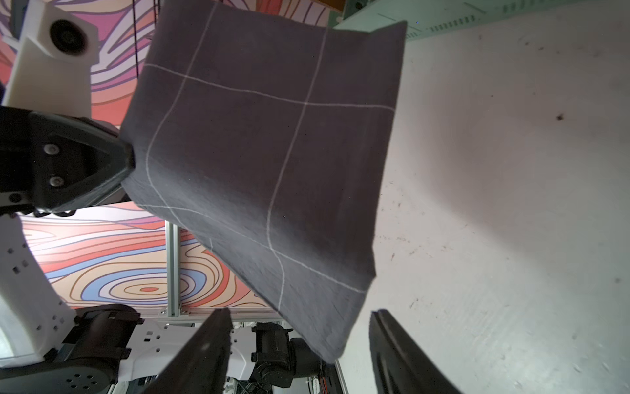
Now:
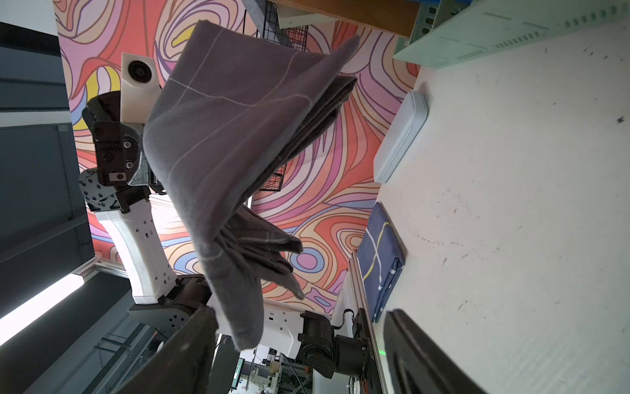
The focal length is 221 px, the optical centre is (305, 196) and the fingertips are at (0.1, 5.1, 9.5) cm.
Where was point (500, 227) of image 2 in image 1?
[445, 224]
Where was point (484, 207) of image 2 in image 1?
[428, 202]
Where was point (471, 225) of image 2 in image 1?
[416, 220]
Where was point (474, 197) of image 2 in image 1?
[417, 192]
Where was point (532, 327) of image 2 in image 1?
[484, 328]
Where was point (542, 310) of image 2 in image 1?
[493, 311]
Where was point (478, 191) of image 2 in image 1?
[421, 185]
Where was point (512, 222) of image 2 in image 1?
[457, 220]
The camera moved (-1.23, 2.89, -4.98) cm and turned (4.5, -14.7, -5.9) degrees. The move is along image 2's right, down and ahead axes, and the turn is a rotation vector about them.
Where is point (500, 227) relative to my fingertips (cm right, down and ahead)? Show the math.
Match in image 1: (445, 224)
Lens distortion: small
With the camera's turn undone = (445, 224) rotated by (-4.5, 14.7, 5.9) degrees = (540, 272)
Shift in y = 272 - 227 = 45 px
Pixels from centre = 272 - 196 = 76 px
Depth = (focal length * move down - pixels from centre * move ahead) / shift = (221 * 2.89 - 76 * (-4.98)) / 45 = (638.69 - (-378.48)) / 45 = 1017.17 / 45 = 22.6 cm
Right of the camera: about 20.0 cm
Down from the camera: about 3.0 cm
From the fingertips = (right, down, depth) - fingertips = (20.0, 3.0, 22.6) - (0.1, 5.1, 9.5) = (19.9, -2.1, 13.1) cm
Would the fingertips close on that exact spot? no
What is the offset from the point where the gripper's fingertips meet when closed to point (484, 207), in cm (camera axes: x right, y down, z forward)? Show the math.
Match in image 1: (428, 202)
Lens distortion: small
With the camera's turn undone = (428, 202) rotated by (-4.5, 14.7, 5.9) degrees = (516, 241)
Shift in y = 241 - 207 = 34 px
Pixels from centre = 241 - 196 = 45 px
Depth = (focal length * move down - pixels from centre * move ahead) / shift = (221 * 2.89 - 45 * (-4.98)) / 34 = (638.69 - (-224.1)) / 34 = 862.79 / 34 = 25.4 cm
Right of the camera: about 20.7 cm
Down from the camera: about 1.1 cm
From the fingertips = (right, down, depth) - fingertips = (20.7, 1.1, 25.4) - (0.1, 5.1, 9.5) = (20.6, -4.0, 15.9) cm
Would the fingertips close on that exact spot? no
